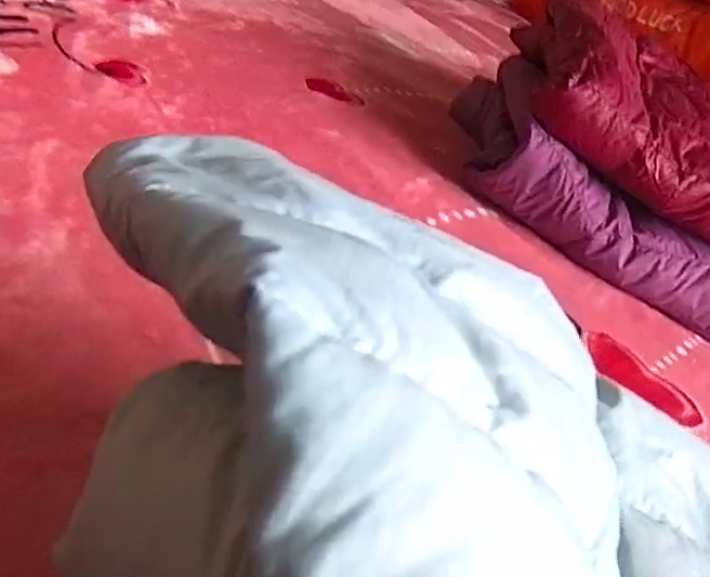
I'd like to know how much farther the spot at pixel x=668, y=68 is than the spot at pixel x=253, y=127 from where the camera is. Roughly is fine.
Answer:
My estimate is 120 millimetres.
Need to know how much deeper the spot at pixel x=696, y=8 is than the spot at pixel x=360, y=63. Roughly is fine.
Answer:
498 millimetres more distance.
What distance separates the spot at pixel x=696, y=8 from the spot at pixel x=668, y=68? Roughly is fine.
Answer:
Roughly 748 millimetres in a straight line.
Judge whether the spot at pixel x=543, y=114 lies more than 200 millimetres away from the camera.
Answer:
Yes.
From where the camera is, is the spot at pixel x=413, y=131 the more distant one compared to the spot at pixel x=291, y=9?
Answer:
No.
If you stretched a string from the spot at pixel x=543, y=114 straight to the spot at pixel x=360, y=63, how long would it be? Roughly is fine.
Answer:
About 282 millimetres, straight-line.
What is the direct line distance between the spot at pixel x=253, y=127 and the spot at pixel x=291, y=9? Roughly is fine.
Answer:
It's about 382 millimetres.
